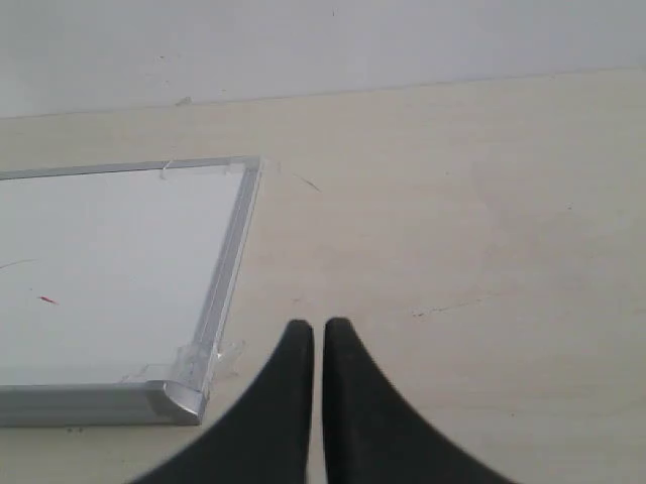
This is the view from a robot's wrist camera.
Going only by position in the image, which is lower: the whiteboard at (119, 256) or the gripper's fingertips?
The gripper's fingertips
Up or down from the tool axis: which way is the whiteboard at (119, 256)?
Down
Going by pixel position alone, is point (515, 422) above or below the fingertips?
Below
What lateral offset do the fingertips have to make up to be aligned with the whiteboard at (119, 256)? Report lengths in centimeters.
Left 16.5 centimeters
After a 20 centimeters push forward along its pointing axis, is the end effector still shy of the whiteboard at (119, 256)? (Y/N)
Y
